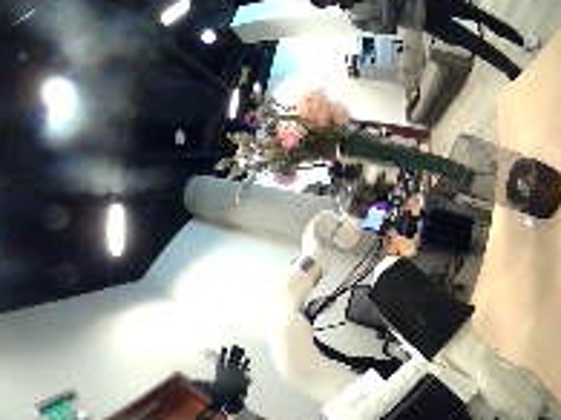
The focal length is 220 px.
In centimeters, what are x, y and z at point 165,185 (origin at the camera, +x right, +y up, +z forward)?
(-190.0, 42.8, 334.2)

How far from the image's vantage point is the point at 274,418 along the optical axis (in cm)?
110.5

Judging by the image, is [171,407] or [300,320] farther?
[171,407]

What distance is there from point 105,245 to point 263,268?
2191 millimetres

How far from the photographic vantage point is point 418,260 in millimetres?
2300

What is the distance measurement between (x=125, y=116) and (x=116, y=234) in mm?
1663

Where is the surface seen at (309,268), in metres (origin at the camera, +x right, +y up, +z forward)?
(0.075, -0.153, 0.549)

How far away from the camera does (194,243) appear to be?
324.0 centimetres

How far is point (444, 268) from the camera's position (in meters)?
2.005

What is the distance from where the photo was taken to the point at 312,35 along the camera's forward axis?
154.15 inches

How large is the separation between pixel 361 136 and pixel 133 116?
3326 millimetres

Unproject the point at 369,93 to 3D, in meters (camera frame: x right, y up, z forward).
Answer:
(1.762, 2.347, 3.878)

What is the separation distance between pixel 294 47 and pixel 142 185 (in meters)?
4.425

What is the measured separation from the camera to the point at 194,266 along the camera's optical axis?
2800mm

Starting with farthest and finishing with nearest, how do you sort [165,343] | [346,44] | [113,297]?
[346,44] > [113,297] > [165,343]

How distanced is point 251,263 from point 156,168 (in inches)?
83.06

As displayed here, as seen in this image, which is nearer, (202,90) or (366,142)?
(366,142)

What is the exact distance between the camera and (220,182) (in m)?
3.291

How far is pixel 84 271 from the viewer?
208.1 centimetres

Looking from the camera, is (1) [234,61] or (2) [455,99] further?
(1) [234,61]

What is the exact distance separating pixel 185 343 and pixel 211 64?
16.029ft

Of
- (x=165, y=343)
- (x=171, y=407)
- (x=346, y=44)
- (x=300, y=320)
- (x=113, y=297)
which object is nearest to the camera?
(x=300, y=320)

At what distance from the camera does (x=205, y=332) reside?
1855mm
